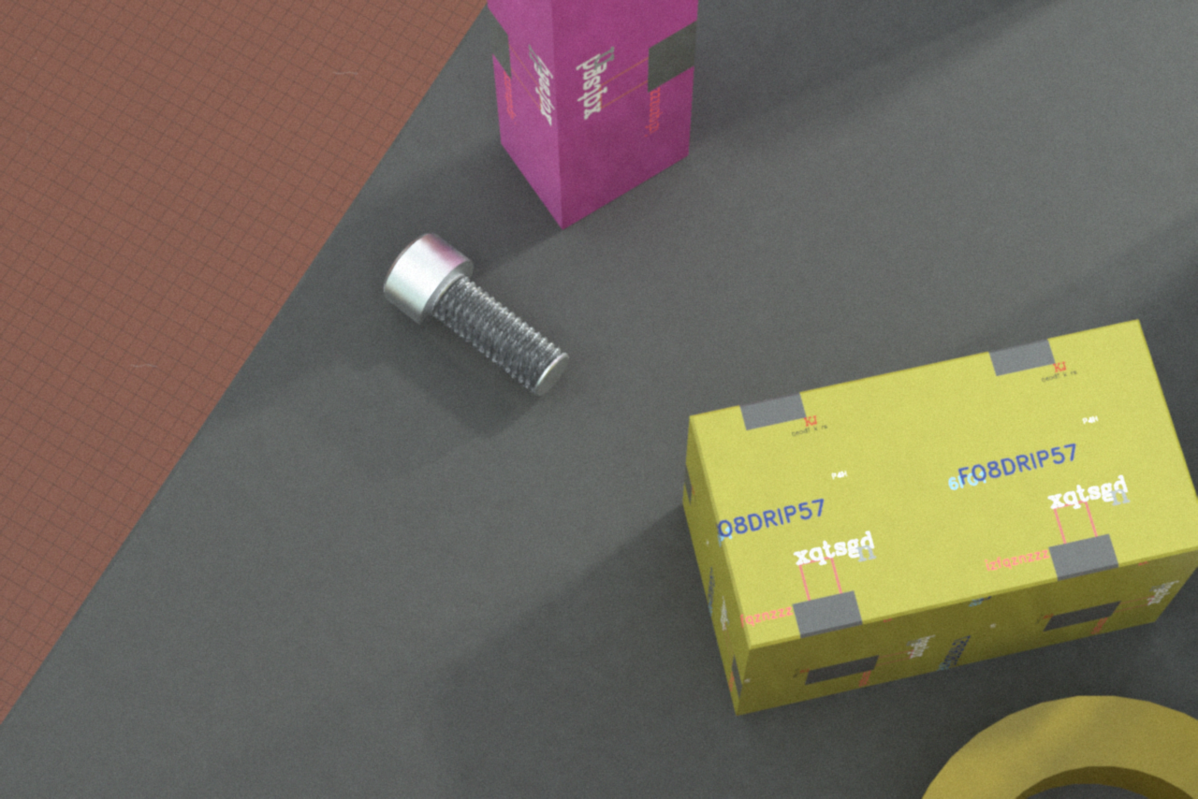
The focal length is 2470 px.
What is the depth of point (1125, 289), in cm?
75.6
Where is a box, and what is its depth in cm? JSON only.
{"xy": [939, 515], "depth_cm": 65.1}
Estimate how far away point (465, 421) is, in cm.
74.2
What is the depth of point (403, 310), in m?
0.741
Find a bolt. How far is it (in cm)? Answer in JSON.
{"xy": [470, 312], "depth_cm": 73.5}
